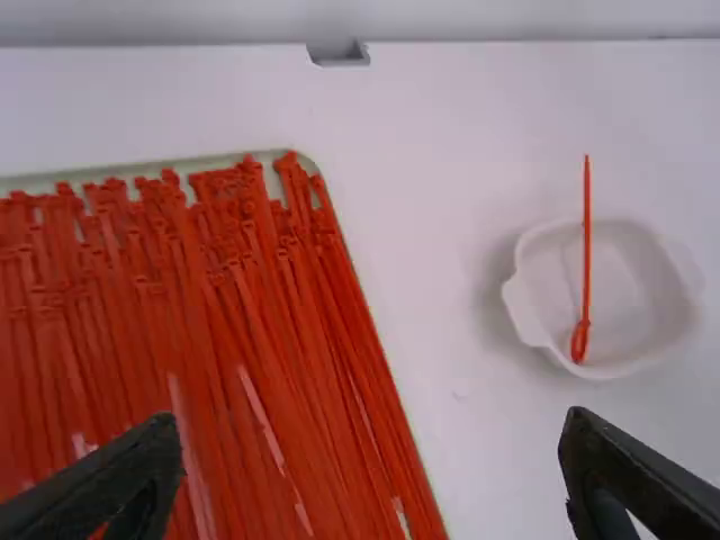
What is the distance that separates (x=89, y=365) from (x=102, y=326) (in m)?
0.025

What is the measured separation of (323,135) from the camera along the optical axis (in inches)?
16.24

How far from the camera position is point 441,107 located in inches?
18.62

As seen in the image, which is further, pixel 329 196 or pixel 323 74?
pixel 323 74

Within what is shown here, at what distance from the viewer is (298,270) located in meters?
0.334

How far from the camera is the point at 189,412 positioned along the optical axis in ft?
0.931

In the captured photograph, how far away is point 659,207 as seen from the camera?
516 mm

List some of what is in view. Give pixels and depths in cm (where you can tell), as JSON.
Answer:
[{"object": "looped red cable tie", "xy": [581, 340]}, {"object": "white dish", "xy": [641, 326], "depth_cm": 43.2}, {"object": "small grey bracket", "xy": [338, 53], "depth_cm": 46.6}, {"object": "pale tray", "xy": [261, 159], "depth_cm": 37.4}]

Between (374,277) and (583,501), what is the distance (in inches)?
11.48

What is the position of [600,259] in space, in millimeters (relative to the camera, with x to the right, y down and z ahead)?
(238, -16, 451)

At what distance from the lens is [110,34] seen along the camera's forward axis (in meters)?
0.389

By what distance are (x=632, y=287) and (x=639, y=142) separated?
22.2 cm

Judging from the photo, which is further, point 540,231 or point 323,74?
point 323,74

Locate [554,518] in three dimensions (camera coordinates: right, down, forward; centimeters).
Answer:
(14.3, 19.0, 33.9)

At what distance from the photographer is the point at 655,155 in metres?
0.552

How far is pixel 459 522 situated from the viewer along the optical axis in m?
0.317

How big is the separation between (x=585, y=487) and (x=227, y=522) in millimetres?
250

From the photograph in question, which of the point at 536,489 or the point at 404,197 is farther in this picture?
the point at 404,197
